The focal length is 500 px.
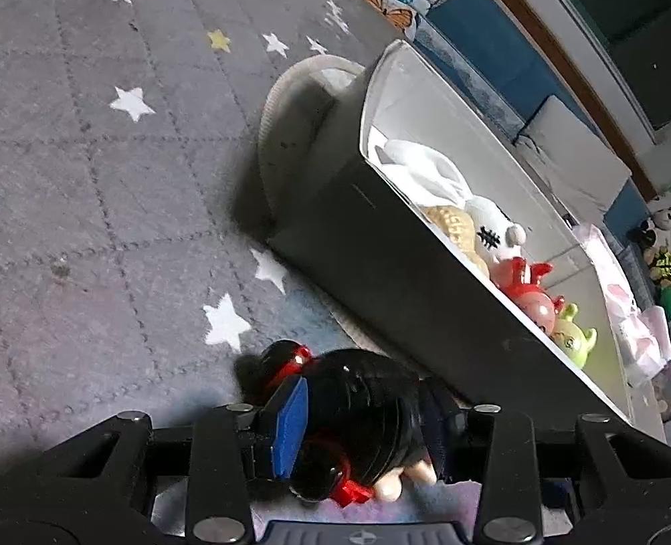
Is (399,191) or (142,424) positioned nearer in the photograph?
(142,424)

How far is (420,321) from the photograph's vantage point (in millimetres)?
237

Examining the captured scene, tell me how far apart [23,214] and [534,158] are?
6.585ft

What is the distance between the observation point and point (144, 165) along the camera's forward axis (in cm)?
19.9

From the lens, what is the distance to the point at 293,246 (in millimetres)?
223

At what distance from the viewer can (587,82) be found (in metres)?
2.144

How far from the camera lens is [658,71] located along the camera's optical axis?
7.243 ft

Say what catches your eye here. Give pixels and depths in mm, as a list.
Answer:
- pale round mat (295, 112): 303 mm

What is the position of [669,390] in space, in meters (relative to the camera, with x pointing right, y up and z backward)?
(1.327, -0.485, -1.603)

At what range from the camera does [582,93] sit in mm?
2130

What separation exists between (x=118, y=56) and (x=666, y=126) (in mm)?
3175

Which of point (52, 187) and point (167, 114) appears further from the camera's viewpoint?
point (167, 114)

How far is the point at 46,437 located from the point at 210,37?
24.7cm

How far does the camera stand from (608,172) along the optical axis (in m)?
1.865

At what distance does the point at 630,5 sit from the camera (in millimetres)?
2019

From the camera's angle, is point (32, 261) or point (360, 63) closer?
point (32, 261)

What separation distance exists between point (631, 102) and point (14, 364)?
2.945 meters

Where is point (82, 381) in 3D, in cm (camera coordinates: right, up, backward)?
(-8.2, -3.5, -14.2)
